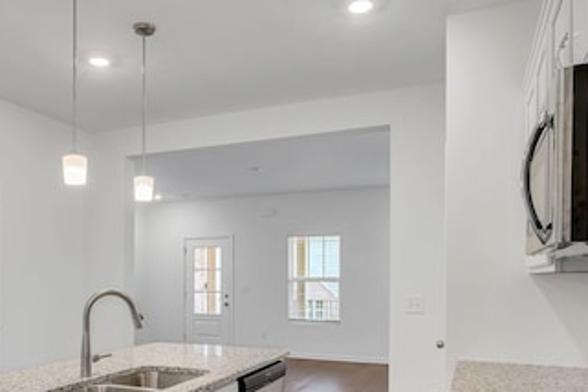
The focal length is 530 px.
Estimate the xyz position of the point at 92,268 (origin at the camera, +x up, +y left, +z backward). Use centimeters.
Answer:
(-67, 189, -469)

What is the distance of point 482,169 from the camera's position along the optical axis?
2793mm

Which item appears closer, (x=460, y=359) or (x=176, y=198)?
(x=460, y=359)

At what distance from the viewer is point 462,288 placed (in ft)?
8.91

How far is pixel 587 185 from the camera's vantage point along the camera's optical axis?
4.16 ft

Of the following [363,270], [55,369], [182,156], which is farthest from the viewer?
[363,270]

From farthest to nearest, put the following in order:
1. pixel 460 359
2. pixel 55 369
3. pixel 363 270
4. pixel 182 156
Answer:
pixel 363 270, pixel 182 156, pixel 460 359, pixel 55 369

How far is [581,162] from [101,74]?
3102 millimetres

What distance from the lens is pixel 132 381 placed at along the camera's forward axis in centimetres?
233

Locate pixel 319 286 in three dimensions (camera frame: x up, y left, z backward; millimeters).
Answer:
(-1415, -362, -8092)

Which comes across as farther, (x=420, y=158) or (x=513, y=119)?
(x=420, y=158)

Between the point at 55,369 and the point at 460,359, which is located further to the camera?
the point at 460,359

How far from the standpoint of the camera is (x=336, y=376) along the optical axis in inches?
261

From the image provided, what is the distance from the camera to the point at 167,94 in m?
3.98

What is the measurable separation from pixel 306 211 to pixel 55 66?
525cm

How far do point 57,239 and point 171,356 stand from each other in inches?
89.4

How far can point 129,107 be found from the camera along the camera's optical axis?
4.24 m

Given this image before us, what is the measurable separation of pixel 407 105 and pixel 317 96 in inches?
25.6

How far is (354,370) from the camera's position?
23.1ft

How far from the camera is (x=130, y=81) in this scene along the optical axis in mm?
3721

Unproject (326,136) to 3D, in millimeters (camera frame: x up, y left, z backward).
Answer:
(444, -232, -4331)

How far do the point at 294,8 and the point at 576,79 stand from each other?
1.80 m

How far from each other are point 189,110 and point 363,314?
4576mm
